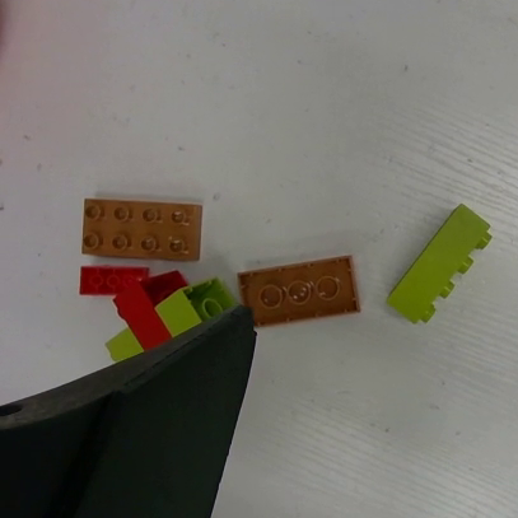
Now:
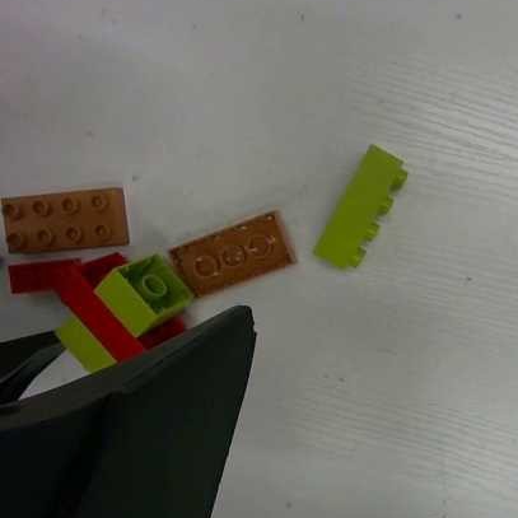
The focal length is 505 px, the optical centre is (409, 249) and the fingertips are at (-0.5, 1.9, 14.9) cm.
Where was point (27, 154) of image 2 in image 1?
[118, 159]
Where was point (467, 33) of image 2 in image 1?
out of view
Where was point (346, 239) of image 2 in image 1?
[421, 294]
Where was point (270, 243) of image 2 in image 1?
[339, 285]
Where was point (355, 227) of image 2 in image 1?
[432, 282]
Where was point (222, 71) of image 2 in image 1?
[318, 108]
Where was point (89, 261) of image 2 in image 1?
[157, 274]
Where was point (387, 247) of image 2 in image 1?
[454, 304]
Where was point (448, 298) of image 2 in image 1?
[507, 364]
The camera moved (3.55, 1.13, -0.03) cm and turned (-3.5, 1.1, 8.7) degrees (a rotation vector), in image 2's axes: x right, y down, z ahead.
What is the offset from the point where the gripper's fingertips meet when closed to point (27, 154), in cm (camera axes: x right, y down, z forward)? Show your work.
Match in image 1: (118, 159)
Lens distortion: small
Corrected for the turn = (118, 159) rotated by (3.5, -1.1, -8.7) degrees = (89, 173)
Disparity in x = 89 - 27 = 62 px
Pixels from centre = 89 - 409 = -320 px
Depth = (focal length · move right - pixels from centre · move ahead) / disparity = (505 · 3.55 - (-320) · (-0.03)) / 62 = (1792.75 - 9.6) / 62 = 1783.15 / 62 = 28.8 cm
Right of the camera ≈ -22.2 cm
Down from the camera ≈ -5.5 cm
From the fingertips = (right, down, depth) - fingertips = (-22.2, -5.5, 28.8) - (-0.5, 1.9, 14.9) = (-21.7, -7.4, 13.9) cm
Would closing now pinch that exact spot? no
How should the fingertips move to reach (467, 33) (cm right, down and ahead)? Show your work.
Match in image 1: out of view, so can't triangulate
Depth by eye ≈ 28.0 cm
Right of the camera = (x - centre x) · depth / focal length = (467 - 409) · 28.0 / 505 = 3.2 cm
Down from the camera = (y - centre y) · depth / focal length = (33 - 249) · 28.0 / 505 = -12.0 cm
From the fingertips = (right, down, depth) - fingertips = (3.2, -12.0, 28.0) - (-0.5, 1.9, 14.9) = (3.7, -13.9, 13.1) cm
Would closing now pinch that exact spot? no
